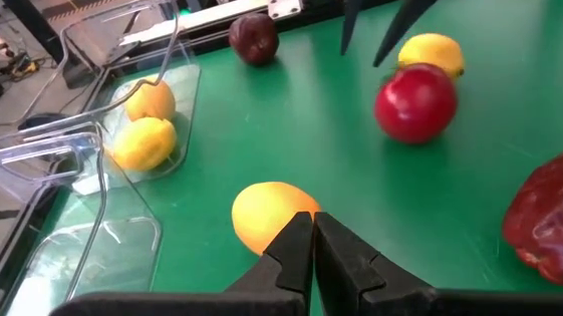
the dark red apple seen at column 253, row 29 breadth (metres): 0.065
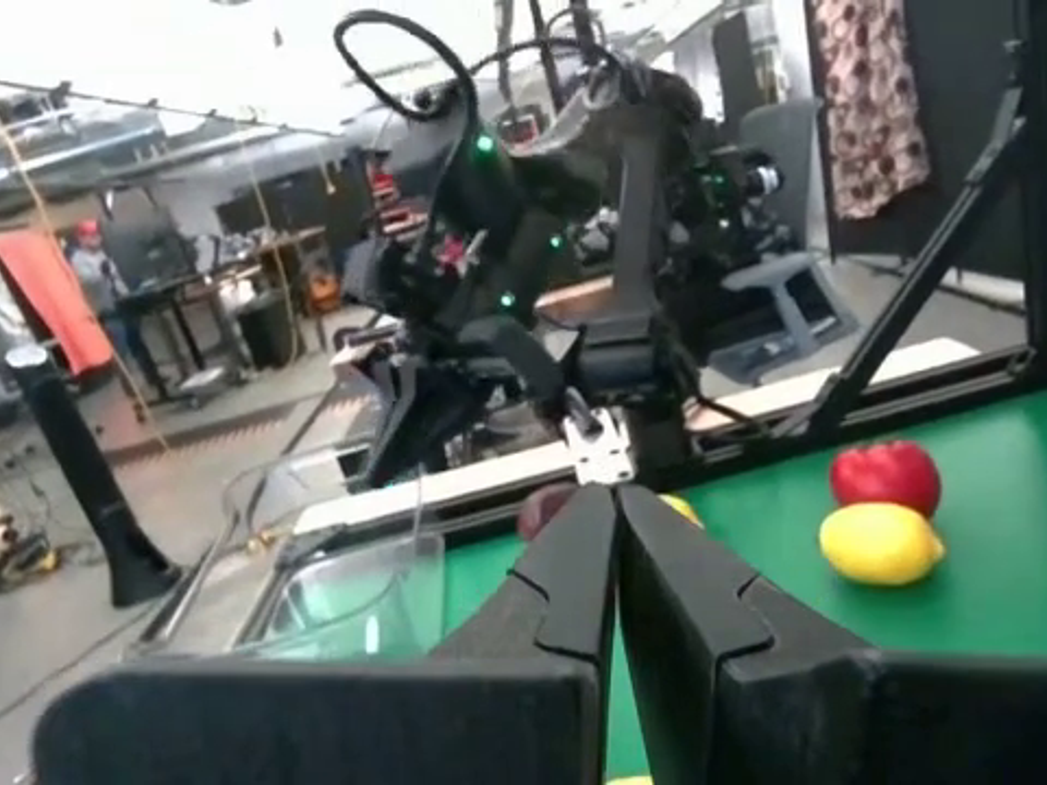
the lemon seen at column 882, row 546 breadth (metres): 0.049
